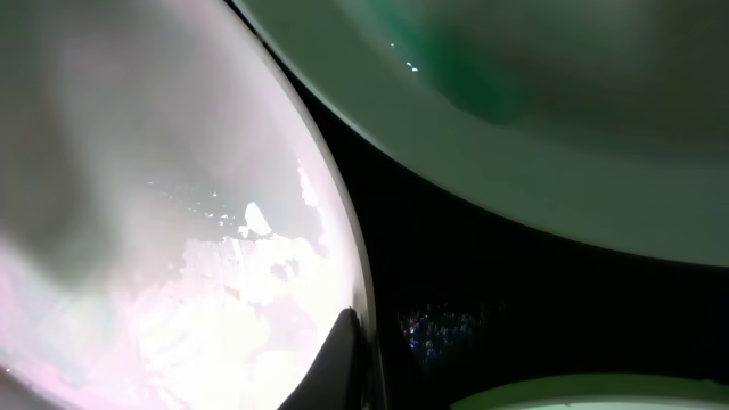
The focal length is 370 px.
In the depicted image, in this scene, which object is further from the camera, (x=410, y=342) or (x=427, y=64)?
(x=410, y=342)

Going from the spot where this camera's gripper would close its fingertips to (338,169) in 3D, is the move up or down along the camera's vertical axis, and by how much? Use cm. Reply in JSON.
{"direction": "up", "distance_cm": 4.3}

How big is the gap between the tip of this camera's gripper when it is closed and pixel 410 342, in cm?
1.5

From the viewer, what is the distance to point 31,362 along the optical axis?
0.450ft

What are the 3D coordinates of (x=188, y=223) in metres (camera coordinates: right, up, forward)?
(-0.048, -0.006, 0.102)

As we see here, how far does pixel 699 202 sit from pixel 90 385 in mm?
187

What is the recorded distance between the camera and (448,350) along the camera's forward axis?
9.9cm

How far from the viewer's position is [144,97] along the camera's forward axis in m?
0.092

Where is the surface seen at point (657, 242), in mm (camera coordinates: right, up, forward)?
(56, -7, 69)

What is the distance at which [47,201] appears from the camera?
0.111 m

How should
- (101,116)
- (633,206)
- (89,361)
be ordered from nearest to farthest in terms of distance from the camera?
(633,206) < (101,116) < (89,361)

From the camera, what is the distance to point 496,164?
76mm

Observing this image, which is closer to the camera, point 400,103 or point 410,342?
point 400,103

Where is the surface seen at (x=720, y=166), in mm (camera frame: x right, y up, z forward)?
(69, 7, 70)

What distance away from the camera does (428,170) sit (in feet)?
0.245

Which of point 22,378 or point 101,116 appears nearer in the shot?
point 101,116

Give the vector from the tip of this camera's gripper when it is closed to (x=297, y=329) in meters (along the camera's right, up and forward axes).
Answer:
(-0.017, 0.000, 0.006)

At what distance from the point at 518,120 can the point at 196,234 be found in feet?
0.284

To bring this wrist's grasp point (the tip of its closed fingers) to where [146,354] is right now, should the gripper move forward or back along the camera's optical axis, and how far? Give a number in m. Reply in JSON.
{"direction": "forward", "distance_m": 0.025}

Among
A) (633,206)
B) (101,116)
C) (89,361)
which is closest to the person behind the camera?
(633,206)

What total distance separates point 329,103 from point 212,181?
0.042 metres

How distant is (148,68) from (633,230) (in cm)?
11.1

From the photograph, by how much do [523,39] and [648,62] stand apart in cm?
2.5

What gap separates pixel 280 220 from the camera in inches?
3.65

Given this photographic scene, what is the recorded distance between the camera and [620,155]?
0.240 ft

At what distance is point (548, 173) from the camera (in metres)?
0.075
